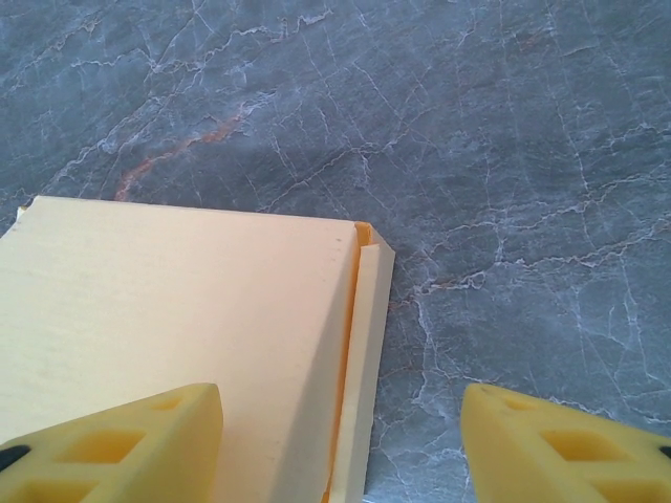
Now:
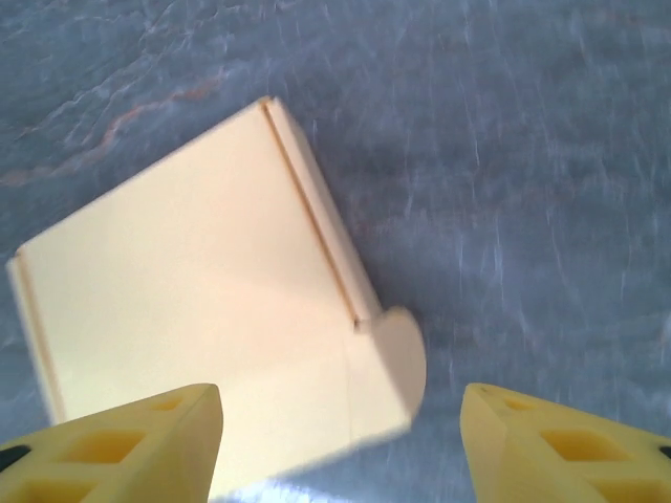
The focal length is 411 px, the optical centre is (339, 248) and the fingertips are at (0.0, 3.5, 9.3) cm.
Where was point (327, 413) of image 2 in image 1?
out of view
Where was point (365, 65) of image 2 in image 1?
[421, 81]
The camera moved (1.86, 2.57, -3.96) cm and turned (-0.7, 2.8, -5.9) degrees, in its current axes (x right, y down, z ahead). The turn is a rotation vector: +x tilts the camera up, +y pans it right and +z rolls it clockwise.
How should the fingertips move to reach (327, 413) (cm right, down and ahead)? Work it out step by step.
In image 1: out of view, so can't triangulate
Depth ≈ 15.3 cm
Right of the camera = (x − centre x) × depth / focal length = (327 − 339) × 15.3 / 411 = -0.4 cm
Down from the camera = (y − centre y) × depth / focal length = (413 − 248) × 15.3 / 411 = 6.1 cm
Offset = (right, down, depth) − fingertips = (-0.4, 6.1, 15.3) − (0.0, 3.5, 9.3) = (-0.4, 2.6, 6.0) cm
Between the fingers? no
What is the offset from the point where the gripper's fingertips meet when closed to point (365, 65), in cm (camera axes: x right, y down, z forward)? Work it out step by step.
In image 1: (421, 81)
Lens distortion: small
Without the rotation = (421, 81) rotated by (0.7, -2.8, 5.9) degrees = (418, 85)
Disparity in x = 418 − 365 = 53 px
Pixels from centre = 418 − 339 = 79 px
Depth = (focal length × move right − pixels from centre × move ahead) / disparity = (411 × 1.86 − 79 × (-3.96)) / 53 = (764.46 − (-312.84)) / 53 = 1077.3 / 53 = 20.3 cm
Right of the camera = (x − centre x) × depth / focal length = (365 − 339) × 20.3 / 411 = 1.3 cm
Down from the camera = (y − centre y) × depth / focal length = (65 − 248) × 20.3 / 411 = -9.0 cm
Offset = (right, down, depth) − fingertips = (1.3, -9.0, 20.3) − (0.0, 3.5, 9.3) = (1.3, -12.5, 11.0) cm
Between the fingers? no
